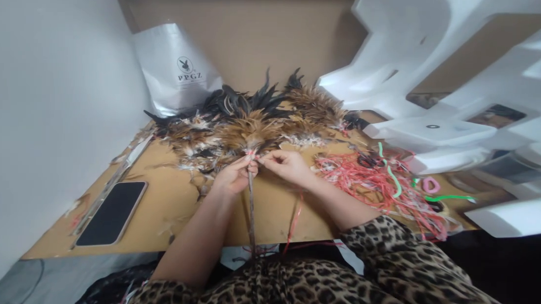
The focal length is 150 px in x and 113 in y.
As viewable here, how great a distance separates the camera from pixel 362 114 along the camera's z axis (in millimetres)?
695

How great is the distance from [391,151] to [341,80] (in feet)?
1.62

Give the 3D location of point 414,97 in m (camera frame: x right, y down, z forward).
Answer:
(0.587, -0.303, 0.695)

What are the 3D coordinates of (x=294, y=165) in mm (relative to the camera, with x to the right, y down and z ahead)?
(42, 32, 295)

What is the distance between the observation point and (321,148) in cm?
52.3

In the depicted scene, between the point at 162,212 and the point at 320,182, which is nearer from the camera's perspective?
the point at 320,182

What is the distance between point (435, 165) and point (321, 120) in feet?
1.09

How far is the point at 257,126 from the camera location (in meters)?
0.32

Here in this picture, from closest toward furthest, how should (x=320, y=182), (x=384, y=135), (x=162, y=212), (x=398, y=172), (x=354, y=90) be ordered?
(x=320, y=182) < (x=162, y=212) < (x=398, y=172) < (x=384, y=135) < (x=354, y=90)

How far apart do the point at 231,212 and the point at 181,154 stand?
27.0cm

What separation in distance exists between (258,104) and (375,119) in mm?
565

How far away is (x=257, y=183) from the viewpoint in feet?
1.35

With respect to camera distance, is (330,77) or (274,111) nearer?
(274,111)

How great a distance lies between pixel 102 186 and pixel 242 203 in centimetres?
36.3

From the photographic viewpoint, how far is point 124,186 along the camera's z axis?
1.245ft

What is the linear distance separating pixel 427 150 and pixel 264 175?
0.41 metres

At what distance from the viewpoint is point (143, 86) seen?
46.2 centimetres

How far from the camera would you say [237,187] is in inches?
12.14

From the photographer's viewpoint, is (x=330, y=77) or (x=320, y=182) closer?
(x=320, y=182)

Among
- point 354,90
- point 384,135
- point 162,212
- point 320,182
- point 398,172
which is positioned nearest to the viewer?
point 320,182

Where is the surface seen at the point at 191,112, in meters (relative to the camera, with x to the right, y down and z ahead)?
(-0.307, -0.204, 0.557)

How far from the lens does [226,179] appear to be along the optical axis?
299mm

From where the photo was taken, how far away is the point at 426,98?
0.66 metres
